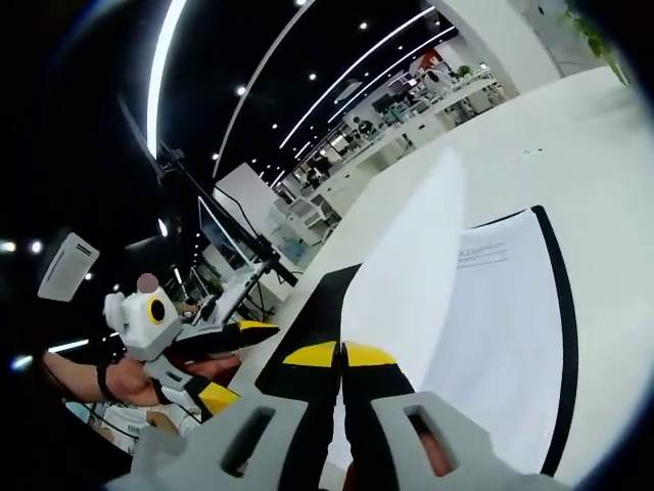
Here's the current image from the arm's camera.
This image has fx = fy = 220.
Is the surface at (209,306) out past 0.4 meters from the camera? Yes
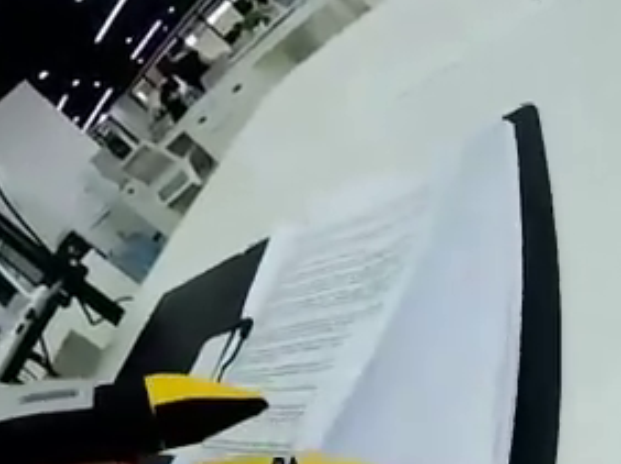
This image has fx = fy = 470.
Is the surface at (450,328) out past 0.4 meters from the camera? No
